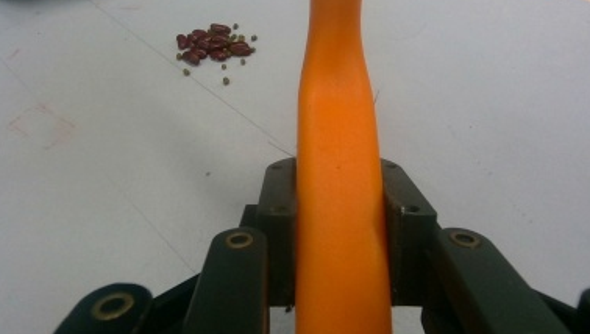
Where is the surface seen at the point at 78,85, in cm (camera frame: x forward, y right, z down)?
(26.2, -16.6, -6.3)

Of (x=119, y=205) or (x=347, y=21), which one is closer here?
(x=347, y=21)

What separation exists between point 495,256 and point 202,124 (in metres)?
0.208

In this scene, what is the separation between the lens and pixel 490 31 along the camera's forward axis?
0.929ft

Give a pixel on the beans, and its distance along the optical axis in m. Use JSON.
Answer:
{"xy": [211, 44], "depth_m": 0.274}

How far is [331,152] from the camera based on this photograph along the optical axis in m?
0.091

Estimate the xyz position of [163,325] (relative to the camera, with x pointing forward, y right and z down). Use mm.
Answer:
(62, -24, 29)

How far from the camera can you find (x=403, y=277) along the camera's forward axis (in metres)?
0.076

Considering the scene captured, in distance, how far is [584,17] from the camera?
0.289 m

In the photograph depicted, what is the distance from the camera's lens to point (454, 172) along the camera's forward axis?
21.3cm

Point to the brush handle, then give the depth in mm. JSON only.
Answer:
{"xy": [337, 174], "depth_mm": 88}

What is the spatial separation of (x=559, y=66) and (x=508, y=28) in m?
0.053

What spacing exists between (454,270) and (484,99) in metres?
0.224

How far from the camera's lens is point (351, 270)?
7.6 cm

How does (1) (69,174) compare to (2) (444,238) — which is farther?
(1) (69,174)

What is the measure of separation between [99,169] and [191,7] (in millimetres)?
177

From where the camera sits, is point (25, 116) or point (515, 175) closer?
point (515, 175)

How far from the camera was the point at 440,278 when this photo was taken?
0.219 feet

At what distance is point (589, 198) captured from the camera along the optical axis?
0.200 m
